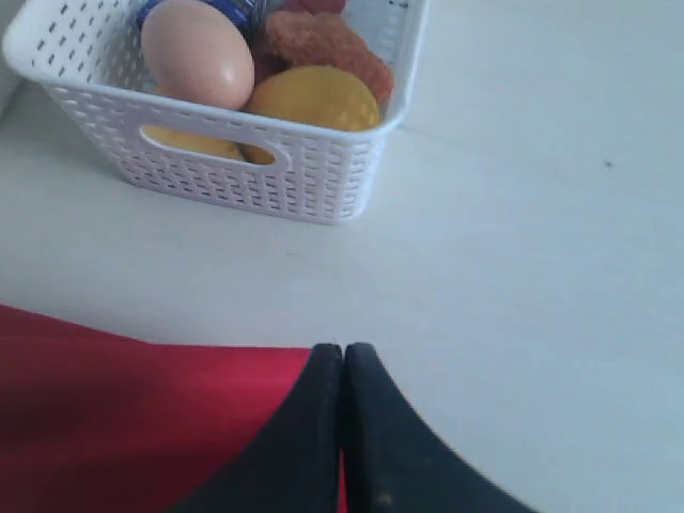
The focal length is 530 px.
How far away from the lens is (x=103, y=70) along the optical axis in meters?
0.245

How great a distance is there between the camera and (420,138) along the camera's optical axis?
287mm

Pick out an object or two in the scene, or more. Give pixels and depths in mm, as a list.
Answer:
- orange [314, 98]: 228 mm
- egg [197, 50]: 217 mm
- cloth [128, 417]: 212 mm

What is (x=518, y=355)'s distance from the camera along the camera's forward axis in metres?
0.237

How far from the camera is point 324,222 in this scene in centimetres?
26.1

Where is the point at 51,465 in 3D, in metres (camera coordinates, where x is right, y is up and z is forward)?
(-0.113, -0.090, 0.208)

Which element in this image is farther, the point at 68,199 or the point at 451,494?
the point at 68,199

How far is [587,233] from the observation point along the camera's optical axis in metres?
0.264

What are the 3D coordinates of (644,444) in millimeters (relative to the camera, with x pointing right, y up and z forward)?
(127, -87, 222)

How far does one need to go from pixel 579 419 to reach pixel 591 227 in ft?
0.310

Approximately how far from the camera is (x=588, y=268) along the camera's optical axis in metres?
0.256

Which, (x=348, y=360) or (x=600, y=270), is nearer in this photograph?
(x=348, y=360)

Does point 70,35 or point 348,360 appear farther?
point 70,35

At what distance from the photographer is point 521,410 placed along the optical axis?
8.94 inches

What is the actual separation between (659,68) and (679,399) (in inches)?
7.53

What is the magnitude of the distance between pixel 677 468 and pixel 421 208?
0.155 meters

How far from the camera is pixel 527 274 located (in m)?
0.254
